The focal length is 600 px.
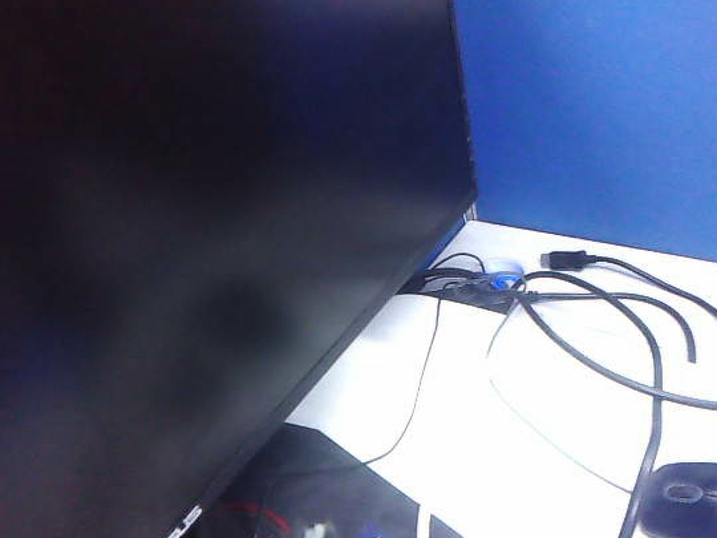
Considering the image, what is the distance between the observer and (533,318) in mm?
533

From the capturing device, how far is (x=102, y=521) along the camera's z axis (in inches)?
10.23

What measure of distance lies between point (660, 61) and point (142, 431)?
0.51 meters

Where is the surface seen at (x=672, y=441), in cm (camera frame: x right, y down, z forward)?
(21.7, 11.9, 41.1)

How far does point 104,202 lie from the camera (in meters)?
0.23

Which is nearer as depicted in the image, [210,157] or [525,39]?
[210,157]

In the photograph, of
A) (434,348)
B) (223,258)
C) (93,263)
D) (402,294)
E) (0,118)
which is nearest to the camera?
(0,118)

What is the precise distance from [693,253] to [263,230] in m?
0.51

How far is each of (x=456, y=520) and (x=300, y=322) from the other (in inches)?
7.44

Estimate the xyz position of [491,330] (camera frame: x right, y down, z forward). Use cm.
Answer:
(12.0, 5.5, 53.5)

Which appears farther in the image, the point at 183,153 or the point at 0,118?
the point at 183,153

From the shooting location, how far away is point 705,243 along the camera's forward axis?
1.986ft

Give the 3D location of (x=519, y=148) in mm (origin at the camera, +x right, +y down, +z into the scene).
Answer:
(180, -134, 672)

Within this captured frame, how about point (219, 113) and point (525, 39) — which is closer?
point (219, 113)

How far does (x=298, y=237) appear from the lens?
0.31 meters

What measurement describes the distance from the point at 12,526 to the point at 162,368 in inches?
3.10

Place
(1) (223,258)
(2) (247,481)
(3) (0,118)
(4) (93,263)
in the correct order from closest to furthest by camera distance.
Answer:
1. (3) (0,118)
2. (4) (93,263)
3. (1) (223,258)
4. (2) (247,481)

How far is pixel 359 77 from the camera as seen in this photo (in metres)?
0.31

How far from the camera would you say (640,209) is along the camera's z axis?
2.052ft

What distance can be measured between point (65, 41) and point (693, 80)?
19.78 inches

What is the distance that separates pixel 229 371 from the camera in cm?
29.6

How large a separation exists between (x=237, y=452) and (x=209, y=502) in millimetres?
28

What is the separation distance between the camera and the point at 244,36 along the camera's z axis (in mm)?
254
